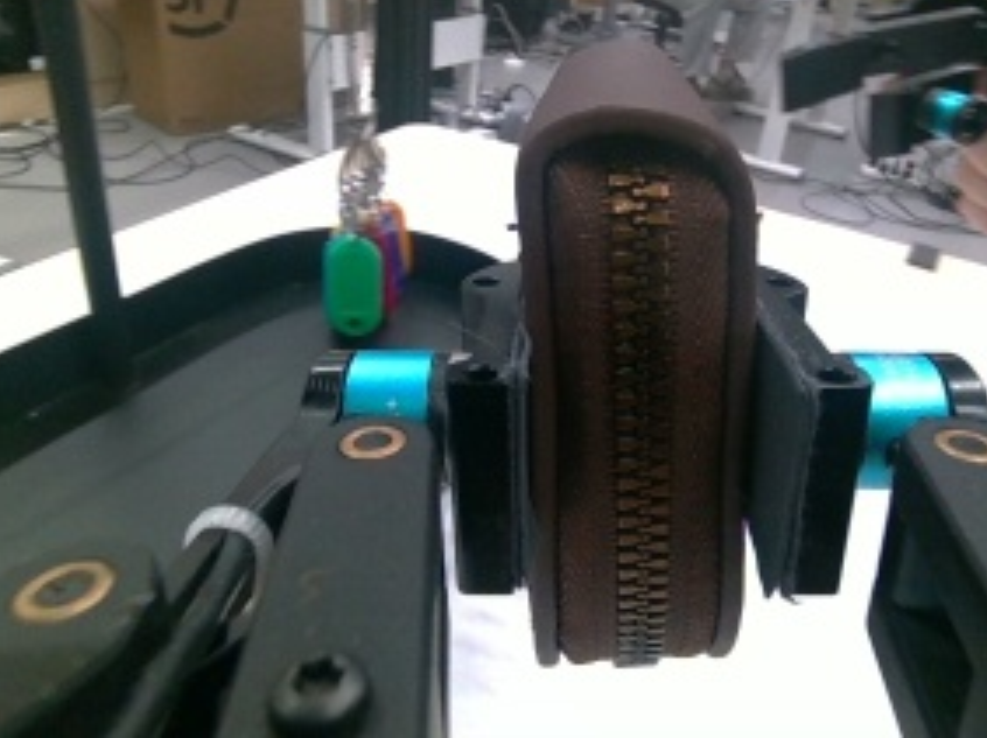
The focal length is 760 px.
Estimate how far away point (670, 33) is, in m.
3.291
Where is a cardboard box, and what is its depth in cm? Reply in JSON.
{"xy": [194, 19], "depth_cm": 204.6}
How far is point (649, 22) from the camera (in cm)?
358.4
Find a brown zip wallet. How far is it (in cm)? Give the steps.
Pixel: (631, 355)
Opposite edges: (531, 355), (754, 349)
Size in the image = sqrt((754 - 531)^2 + (355 - 349)^2) = 223 px
Real size ≈ 2.6 cm
Depth = focal length * real size / size in the image = 760 * 2.6 / 223 = 8.9 cm
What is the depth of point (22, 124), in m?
2.165
